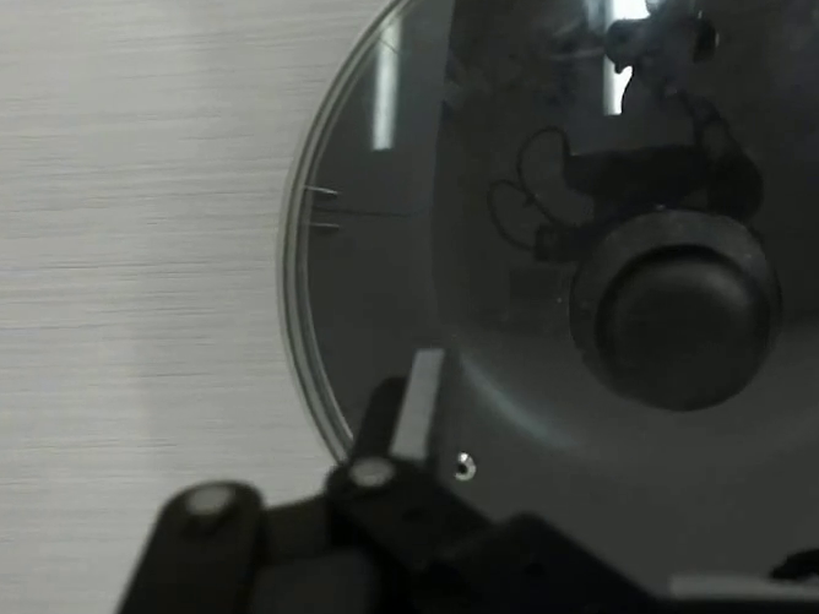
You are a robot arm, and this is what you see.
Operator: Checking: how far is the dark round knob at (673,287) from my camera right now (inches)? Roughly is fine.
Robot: 9 in
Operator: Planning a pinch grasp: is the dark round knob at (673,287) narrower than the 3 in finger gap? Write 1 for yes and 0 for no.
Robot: 1
